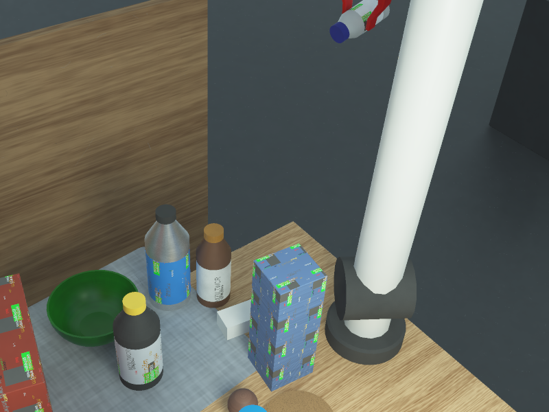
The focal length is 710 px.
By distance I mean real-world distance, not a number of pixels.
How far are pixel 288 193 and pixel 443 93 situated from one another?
1.642m

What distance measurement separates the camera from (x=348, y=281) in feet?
3.295

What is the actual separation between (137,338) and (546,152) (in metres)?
2.096

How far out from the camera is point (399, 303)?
1.014 m

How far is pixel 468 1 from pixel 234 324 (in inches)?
23.59

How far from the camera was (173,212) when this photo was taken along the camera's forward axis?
1041 mm

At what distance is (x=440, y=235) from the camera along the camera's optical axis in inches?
90.21

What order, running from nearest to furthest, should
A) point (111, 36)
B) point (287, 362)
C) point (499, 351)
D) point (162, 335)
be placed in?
point (287, 362)
point (162, 335)
point (111, 36)
point (499, 351)

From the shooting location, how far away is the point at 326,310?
1.157 meters

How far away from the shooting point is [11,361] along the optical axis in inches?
32.03

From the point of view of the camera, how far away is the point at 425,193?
2.938 feet

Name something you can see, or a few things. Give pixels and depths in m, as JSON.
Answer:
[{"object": "bottle", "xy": [355, 20], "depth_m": 1.101}, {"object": "box", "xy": [285, 315], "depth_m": 0.931}, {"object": "block", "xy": [235, 320], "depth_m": 1.092}]

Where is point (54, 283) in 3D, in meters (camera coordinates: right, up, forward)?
(-0.441, -0.156, 1.429)

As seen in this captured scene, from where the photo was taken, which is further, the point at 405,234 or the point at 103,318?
the point at 103,318

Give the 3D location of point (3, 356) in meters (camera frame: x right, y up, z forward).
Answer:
(-0.312, -0.172, 0.819)

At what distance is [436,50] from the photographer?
73.3cm

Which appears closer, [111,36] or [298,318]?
[298,318]

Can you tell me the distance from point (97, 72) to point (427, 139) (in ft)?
2.116
